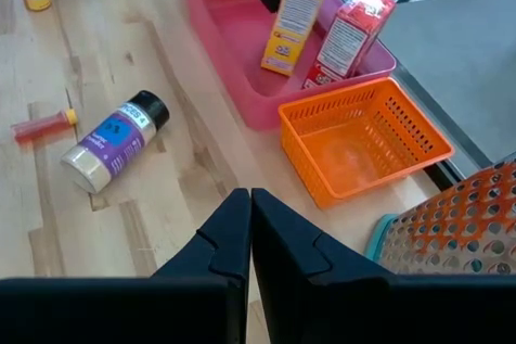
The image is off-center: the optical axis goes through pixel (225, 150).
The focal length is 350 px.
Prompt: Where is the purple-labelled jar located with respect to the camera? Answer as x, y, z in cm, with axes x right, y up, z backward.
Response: (-11.3, -1.1, -31.8)

